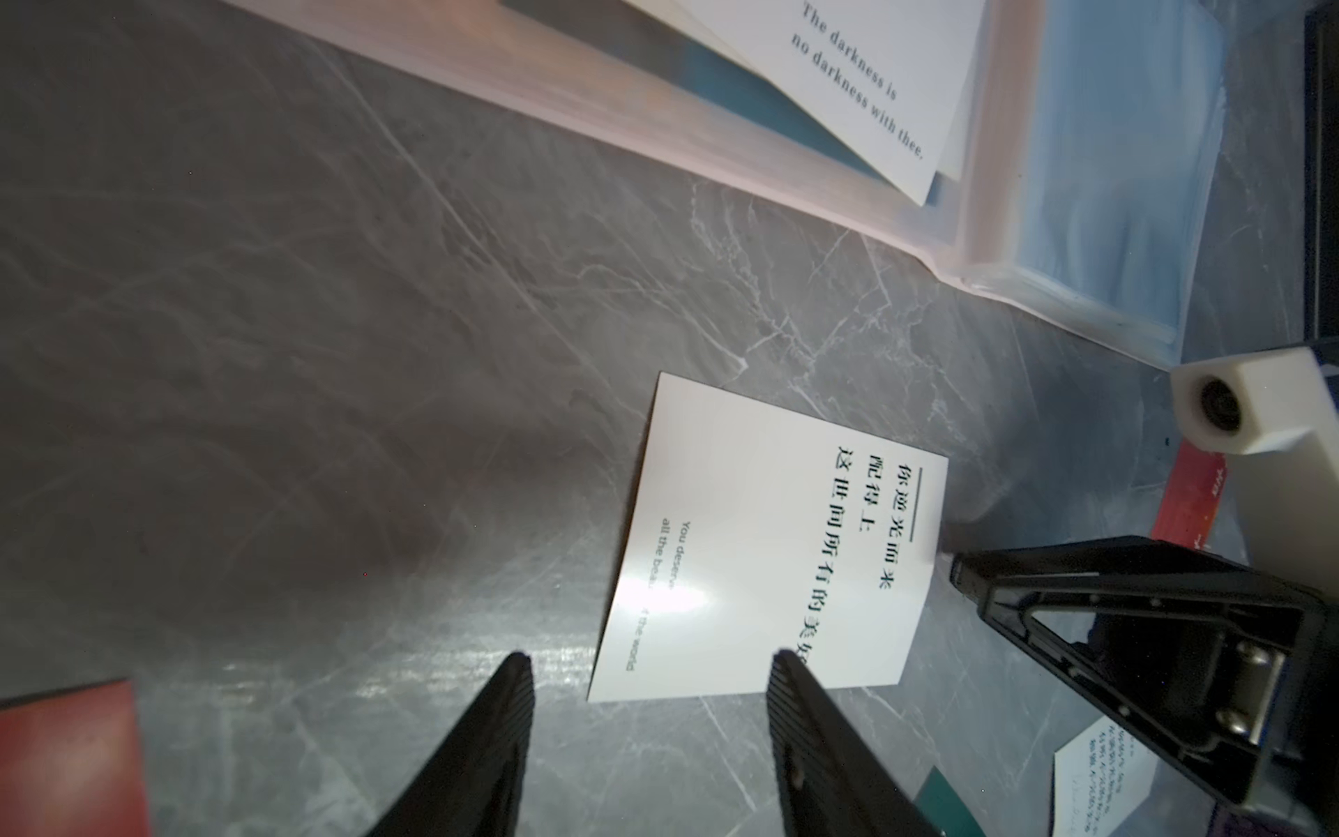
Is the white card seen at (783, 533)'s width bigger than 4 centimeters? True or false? true
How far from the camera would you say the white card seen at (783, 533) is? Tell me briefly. The depth is 16.4 centimeters.
